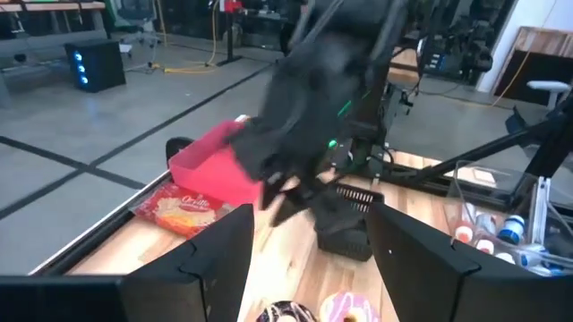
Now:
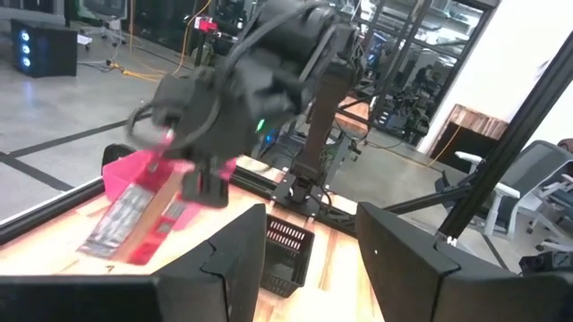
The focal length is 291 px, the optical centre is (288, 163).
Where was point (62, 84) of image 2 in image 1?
[116, 93]
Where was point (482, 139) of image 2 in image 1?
[560, 62]
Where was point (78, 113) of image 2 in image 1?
[135, 117]
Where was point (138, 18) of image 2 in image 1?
[166, 15]
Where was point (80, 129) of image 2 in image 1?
[140, 131]
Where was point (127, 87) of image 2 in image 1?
[171, 84]
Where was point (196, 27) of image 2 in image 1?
[222, 10]
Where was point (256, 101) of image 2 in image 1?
moved
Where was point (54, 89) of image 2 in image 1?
[111, 100]
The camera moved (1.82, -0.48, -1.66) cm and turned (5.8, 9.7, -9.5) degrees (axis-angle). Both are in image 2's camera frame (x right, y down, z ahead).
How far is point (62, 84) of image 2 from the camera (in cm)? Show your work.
In image 1: (116, 93)
Lens distortion: small
Corrected for the turn = (116, 93) rotated by (-5.8, -9.7, 9.5) degrees = (61, 83)
Shift in x = 61 − 62 = -1 px, too small to triangulate
Depth by eye ≈ 299.5 cm
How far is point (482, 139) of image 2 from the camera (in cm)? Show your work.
In image 1: (560, 62)
Lens distortion: small
Corrected for the turn = (560, 62) rotated by (-5.8, -9.7, 9.5) degrees = (484, 140)
Shift in x = 484 − 482 = 2 px, too small to triangulate
Depth by eye ≈ 435.4 cm
